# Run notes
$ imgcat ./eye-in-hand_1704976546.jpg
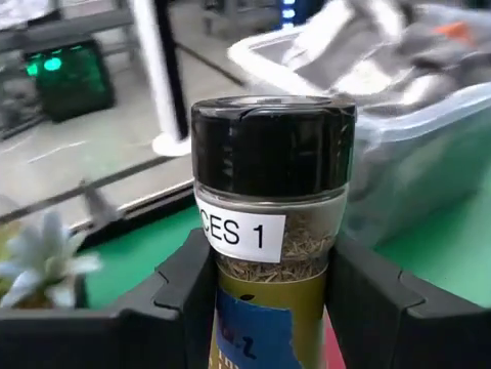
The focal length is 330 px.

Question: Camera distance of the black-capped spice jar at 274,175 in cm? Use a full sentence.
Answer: The black-capped spice jar at 274,175 lies at roughly 7.3 centimeters from the camera.

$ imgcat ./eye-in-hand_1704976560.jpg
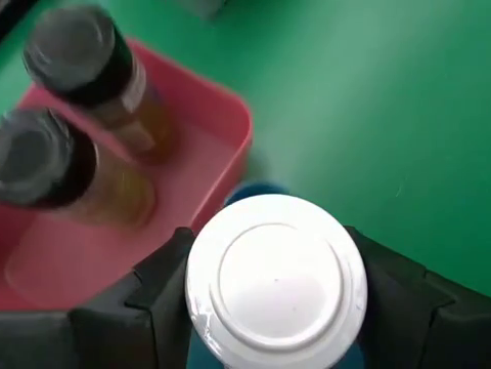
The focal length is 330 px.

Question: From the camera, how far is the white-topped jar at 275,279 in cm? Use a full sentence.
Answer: From where the picture was taken, the white-topped jar at 275,279 is about 8.2 centimeters away.

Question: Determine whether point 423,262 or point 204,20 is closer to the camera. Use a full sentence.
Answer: Of point 423,262 and point 204,20, the camera is closer to point 423,262.

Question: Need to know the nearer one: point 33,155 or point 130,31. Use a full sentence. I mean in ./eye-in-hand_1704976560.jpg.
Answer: When point 33,155 and point 130,31 are compared by distance to the camera, the closer is point 33,155.

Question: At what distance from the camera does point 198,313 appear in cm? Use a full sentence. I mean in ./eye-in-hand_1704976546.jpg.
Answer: Point 198,313 is at a depth of 6.9 centimeters.

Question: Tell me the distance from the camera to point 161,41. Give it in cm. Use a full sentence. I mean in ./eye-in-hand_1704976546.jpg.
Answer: The range from the camera to point 161,41 is 152.6 centimeters.

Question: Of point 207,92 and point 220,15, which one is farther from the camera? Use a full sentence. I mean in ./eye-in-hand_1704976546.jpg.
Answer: Between point 220,15 and point 207,92, the object deeper in the scene is point 220,15.

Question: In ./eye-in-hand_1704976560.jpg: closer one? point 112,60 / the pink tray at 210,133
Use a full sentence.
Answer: Of point 112,60 and the pink tray at 210,133, the lower depth value goes to point 112,60.

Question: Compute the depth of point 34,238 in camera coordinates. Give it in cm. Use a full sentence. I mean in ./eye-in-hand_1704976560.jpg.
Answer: The camera's distance to point 34,238 comes out to 23.5 centimeters.

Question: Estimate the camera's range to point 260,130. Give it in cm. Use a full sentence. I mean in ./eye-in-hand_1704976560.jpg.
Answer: As far as I can tell, point 260,130 is 24.8 centimeters from the camera.

